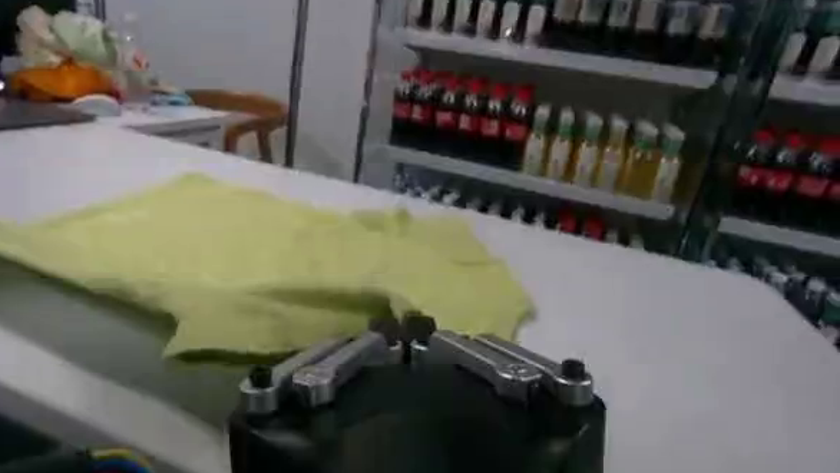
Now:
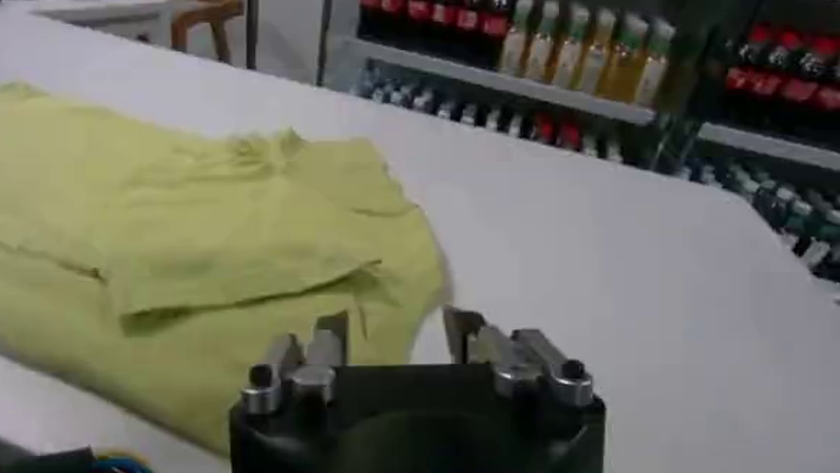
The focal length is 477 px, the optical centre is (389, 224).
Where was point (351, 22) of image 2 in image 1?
[384, 131]
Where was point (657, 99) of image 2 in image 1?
[674, 196]
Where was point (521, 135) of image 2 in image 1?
[546, 228]
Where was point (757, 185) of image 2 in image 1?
[786, 277]
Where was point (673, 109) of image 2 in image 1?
[690, 205]
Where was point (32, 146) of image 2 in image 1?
[135, 232]
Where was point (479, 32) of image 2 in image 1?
[502, 138]
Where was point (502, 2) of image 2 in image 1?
[522, 112]
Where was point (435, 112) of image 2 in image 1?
[465, 208]
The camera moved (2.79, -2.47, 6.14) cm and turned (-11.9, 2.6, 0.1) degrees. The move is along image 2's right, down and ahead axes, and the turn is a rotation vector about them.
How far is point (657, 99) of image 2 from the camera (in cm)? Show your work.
In image 1: (674, 196)
Lens distortion: small
Corrected for the turn = (674, 196) rotated by (11.9, -2.6, -0.1) degrees = (654, 95)
Parallax in y = 95 − 99 = -4 px, too small to triangulate
Depth by eye ≈ 123.4 cm
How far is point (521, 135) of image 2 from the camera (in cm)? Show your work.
In image 1: (546, 228)
Lens distortion: small
Corrected for the turn = (546, 228) rotated by (11.9, -2.6, -0.1) degrees = (525, 128)
Parallax in y = 128 − 135 = -7 px, too small to triangulate
Depth by eye ≈ 139.9 cm
